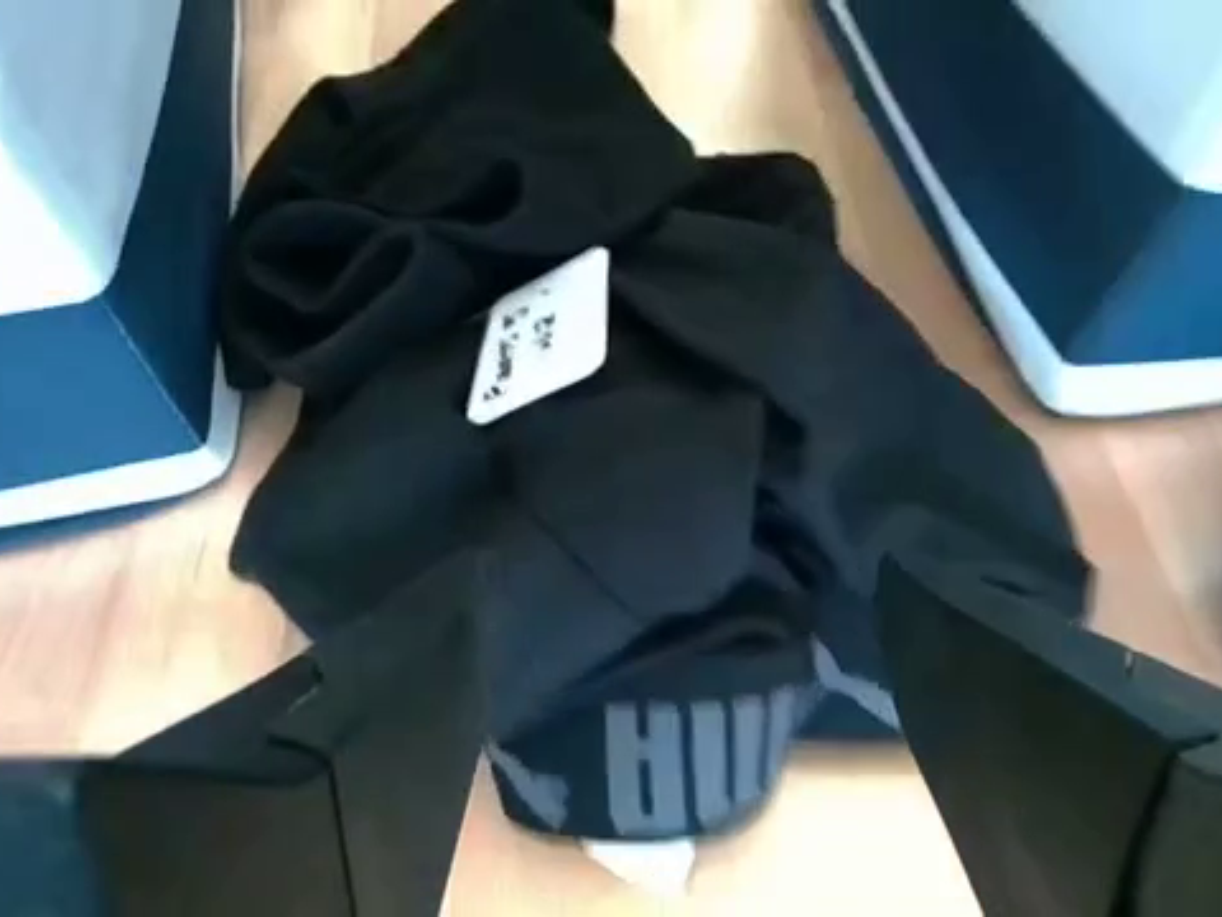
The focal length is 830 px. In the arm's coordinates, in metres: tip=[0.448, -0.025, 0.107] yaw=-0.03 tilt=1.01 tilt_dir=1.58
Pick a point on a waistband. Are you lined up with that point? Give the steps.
Waistband: pixel (640, 750)
Spot straight below the gripper: (685, 783)
Gap right in the image ≈ -0.009 m
Gap up in the image ≈ 0.006 m
Image right, in the arm's axes = (cos(yaw), sin(yaw)) = (cos(-0.03), sin(-0.03)) = (1.000, -0.030)
Image up, in the arm's axes = (-sin(yaw), cos(yaw)) = (0.030, 1.000)
Move = gap right × image right + gap up × image up = -0.009 × (1.000, -0.030) + 0.006 × (0.030, 1.000) = (-0.009, 0.006) m
New position = tip + move = (0.448, -0.025) + (-0.009, 0.006) = (0.439, -0.019) m
Length of the move = √((-0.009)² + 0.006²) = 0.011 m
Lined up (within 0.02 m)? 0.011 < 0.02, so yes
